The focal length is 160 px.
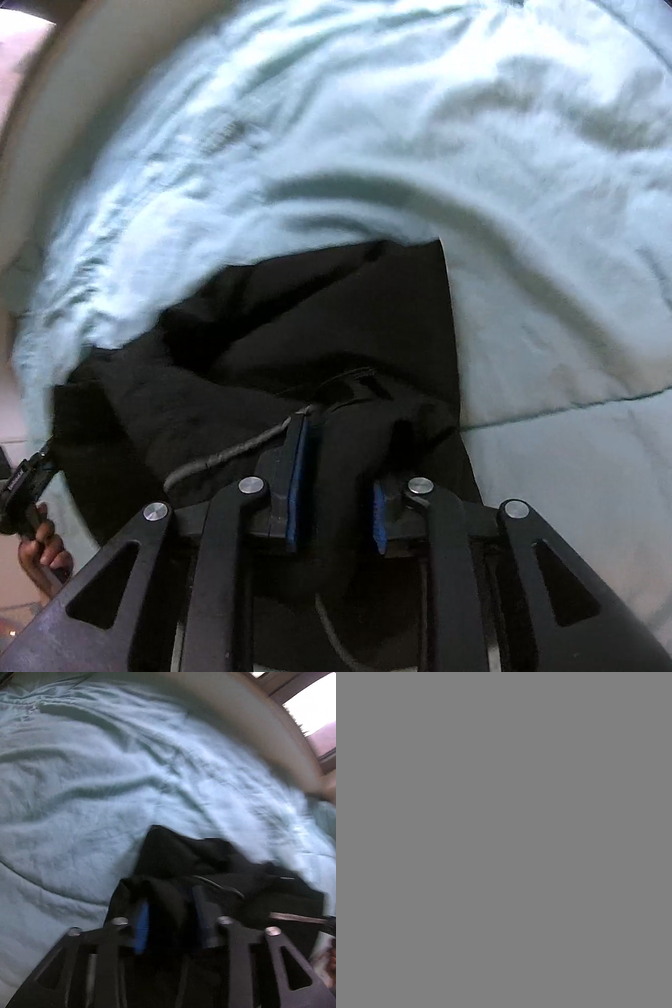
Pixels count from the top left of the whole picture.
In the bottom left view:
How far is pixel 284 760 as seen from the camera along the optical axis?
0.47 metres

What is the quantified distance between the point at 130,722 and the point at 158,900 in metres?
0.31

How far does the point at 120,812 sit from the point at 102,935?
15.5cm

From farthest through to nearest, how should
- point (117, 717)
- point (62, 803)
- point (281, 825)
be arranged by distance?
1. point (281, 825)
2. point (117, 717)
3. point (62, 803)

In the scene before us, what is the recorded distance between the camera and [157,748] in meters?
0.25

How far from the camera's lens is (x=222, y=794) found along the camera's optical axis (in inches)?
12.59

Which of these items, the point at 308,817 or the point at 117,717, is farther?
the point at 308,817

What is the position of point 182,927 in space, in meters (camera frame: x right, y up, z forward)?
(0.010, -0.061, 0.098)

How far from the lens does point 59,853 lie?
144 mm

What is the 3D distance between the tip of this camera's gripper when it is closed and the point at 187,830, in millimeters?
130

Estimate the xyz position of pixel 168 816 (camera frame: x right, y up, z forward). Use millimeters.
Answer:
(0, 34, 233)

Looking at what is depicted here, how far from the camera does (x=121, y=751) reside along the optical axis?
0.21 meters

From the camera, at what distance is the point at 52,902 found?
12.6cm

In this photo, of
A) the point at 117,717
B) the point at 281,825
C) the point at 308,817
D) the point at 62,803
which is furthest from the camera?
the point at 308,817

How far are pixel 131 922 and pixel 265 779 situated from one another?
569 millimetres

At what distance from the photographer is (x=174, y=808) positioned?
0.801 ft

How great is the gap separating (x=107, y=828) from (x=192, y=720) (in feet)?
1.23

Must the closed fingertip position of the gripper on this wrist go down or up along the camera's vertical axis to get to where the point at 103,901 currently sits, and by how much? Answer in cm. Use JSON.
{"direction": "down", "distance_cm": 2.7}

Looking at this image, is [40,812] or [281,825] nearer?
[40,812]

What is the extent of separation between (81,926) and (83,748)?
0.780 feet

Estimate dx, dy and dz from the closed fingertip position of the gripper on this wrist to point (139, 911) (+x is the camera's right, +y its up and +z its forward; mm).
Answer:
(-24, -6, -34)

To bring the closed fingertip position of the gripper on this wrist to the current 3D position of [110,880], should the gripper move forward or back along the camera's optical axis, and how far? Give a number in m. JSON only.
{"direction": "forward", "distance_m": 0.038}

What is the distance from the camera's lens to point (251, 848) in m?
0.32

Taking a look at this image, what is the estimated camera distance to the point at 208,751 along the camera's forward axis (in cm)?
33.5

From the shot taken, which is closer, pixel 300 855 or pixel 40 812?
pixel 40 812

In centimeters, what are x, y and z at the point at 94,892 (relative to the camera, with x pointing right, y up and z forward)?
(-8.1, -5.6, 15.4)

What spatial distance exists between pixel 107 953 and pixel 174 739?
1.149ft
